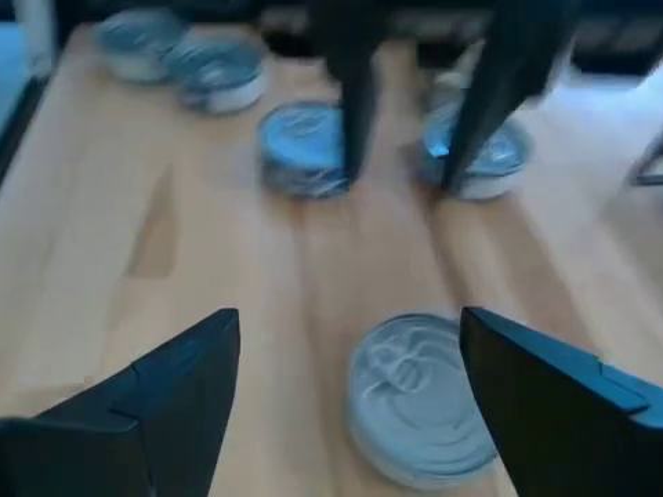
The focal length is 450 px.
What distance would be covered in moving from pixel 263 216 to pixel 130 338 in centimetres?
12.5

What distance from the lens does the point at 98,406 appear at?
0.195 ft

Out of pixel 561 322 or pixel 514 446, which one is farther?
pixel 561 322

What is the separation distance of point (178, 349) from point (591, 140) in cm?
45.6

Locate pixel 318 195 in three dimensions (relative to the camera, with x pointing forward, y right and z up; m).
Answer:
(0.340, -0.010, 0.040)

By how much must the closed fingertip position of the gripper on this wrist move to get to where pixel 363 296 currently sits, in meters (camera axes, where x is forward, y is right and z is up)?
(0.185, 0.015, -0.012)

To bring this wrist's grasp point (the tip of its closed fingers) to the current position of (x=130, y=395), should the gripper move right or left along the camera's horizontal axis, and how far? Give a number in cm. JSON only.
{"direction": "left", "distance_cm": 3.5}

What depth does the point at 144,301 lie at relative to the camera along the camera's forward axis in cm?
27.6

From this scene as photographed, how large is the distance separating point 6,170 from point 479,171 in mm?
362

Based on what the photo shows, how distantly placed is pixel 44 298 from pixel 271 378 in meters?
0.151

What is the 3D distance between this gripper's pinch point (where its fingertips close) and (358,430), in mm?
135

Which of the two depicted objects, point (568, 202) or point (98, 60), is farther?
point (98, 60)

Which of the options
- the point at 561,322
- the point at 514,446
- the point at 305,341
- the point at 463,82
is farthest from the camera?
the point at 463,82

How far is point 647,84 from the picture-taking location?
49.9 centimetres

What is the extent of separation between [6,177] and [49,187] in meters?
0.036

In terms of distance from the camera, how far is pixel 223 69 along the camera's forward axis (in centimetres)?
38.9

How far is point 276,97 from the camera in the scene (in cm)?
42.6

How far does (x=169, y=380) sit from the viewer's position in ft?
0.222

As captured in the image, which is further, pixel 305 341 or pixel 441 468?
pixel 305 341

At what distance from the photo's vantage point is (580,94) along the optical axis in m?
0.474

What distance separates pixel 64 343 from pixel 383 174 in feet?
0.843

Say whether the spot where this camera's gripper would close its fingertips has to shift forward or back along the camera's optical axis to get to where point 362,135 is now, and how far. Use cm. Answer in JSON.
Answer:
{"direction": "forward", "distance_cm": 7.8}

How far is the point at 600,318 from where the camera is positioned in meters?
0.301

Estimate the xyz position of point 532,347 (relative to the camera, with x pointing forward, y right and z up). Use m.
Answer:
(0.083, 0.037, -0.018)

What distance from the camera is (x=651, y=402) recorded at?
0.064 m

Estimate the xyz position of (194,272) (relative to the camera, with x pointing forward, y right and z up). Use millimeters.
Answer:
(293, -91, -16)

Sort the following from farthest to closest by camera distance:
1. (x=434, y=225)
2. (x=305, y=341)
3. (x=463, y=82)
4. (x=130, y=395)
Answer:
(x=463, y=82) > (x=434, y=225) > (x=305, y=341) > (x=130, y=395)
